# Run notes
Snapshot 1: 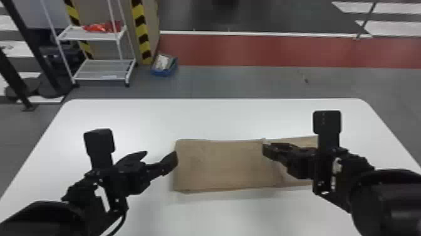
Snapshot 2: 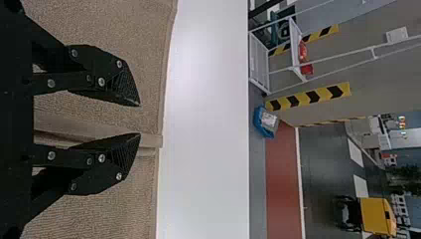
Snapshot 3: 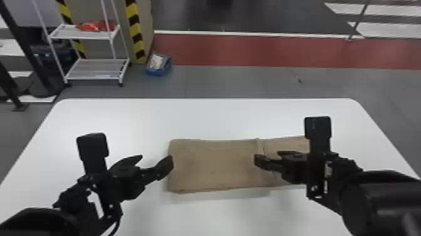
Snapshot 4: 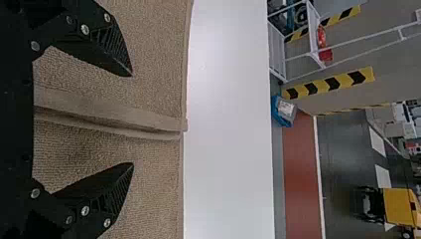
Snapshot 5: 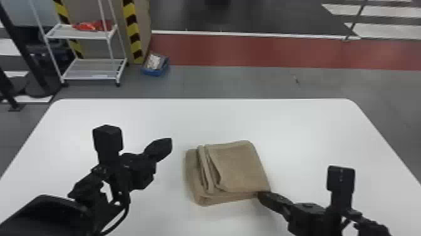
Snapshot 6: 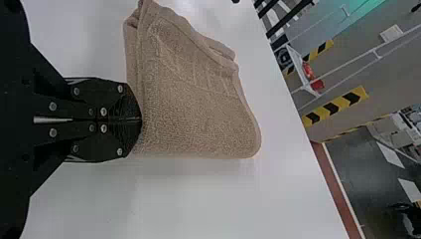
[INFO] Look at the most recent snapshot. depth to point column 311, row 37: 7.7 ft.
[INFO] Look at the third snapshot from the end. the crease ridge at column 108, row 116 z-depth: 0.6 ft.
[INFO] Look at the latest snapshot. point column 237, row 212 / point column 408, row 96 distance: 8.2 ft.
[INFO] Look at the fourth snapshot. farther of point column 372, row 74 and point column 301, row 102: Point column 301, row 102.
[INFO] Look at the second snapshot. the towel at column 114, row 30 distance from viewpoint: 0.8 ft.
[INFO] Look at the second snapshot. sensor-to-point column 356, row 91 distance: 6.0 ft.
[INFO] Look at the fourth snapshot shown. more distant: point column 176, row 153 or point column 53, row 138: Point column 176, row 153.
